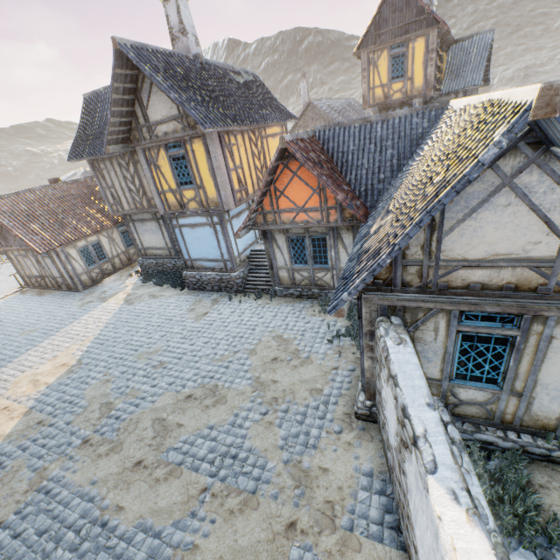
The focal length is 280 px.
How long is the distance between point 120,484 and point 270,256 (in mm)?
8604

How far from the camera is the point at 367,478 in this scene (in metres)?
5.75

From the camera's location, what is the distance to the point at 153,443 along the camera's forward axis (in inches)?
286

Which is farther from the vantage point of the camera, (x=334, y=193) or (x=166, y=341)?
(x=166, y=341)

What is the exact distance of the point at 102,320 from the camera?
44.3ft

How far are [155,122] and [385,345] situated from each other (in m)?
11.8

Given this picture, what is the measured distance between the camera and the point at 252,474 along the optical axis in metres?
6.18

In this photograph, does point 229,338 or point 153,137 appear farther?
point 153,137

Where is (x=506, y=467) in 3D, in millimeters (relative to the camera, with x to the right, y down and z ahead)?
(4351, 3611, 5387)

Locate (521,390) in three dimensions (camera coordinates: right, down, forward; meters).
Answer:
(4.51, 2.07, 5.24)

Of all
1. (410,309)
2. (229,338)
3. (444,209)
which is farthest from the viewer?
(229,338)

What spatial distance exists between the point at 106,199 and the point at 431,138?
15.8m

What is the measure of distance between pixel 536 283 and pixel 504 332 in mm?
936

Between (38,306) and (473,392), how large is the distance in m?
20.9

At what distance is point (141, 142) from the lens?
1176 centimetres

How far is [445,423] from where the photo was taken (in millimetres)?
5457

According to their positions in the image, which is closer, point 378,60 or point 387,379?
point 387,379

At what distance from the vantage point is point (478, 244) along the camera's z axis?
450cm

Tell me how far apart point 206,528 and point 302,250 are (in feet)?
28.5

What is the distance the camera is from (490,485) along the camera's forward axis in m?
5.30

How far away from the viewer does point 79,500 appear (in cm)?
631

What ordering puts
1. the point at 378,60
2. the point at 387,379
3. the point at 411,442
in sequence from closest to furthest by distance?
the point at 411,442
the point at 387,379
the point at 378,60

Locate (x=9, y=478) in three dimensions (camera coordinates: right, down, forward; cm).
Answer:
(-686, 502, 709)
